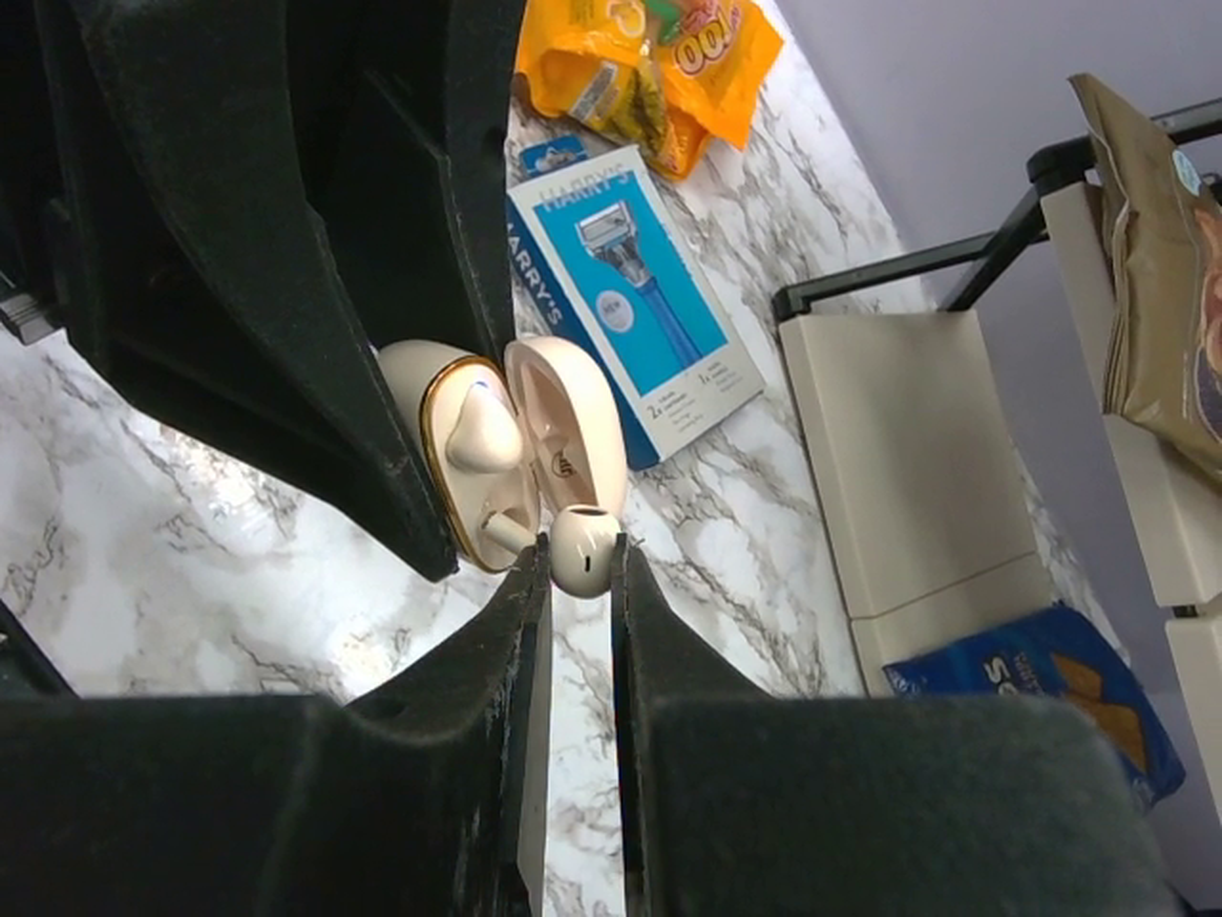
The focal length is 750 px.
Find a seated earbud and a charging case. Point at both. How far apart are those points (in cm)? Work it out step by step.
Seated earbud: at (485, 440), depth ≈ 14.3 cm
Charging case: at (554, 390), depth ≈ 14.6 cm
Difference across the image ≈ 1.6 cm
Depth difference = 14.6 − 14.3 = 0.3 cm
Distance = √(difference across the image² + depth difference²) = √(1.6² + 0.3²) = 1.6 cm
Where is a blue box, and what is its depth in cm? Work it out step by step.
Pixel: (604, 266)
Edge pixels: (555, 171), (699, 434)
Size in pixels = √((699 − 555)² + (434 − 171)²) = 300 px
True size ≈ 18.8 cm
Distance = focal length × true size ÷ size in pixels = 750 × 18.8 ÷ 300 = 47.0 cm
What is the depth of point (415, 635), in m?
0.396
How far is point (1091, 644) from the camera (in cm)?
65.1
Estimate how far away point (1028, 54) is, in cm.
58.0
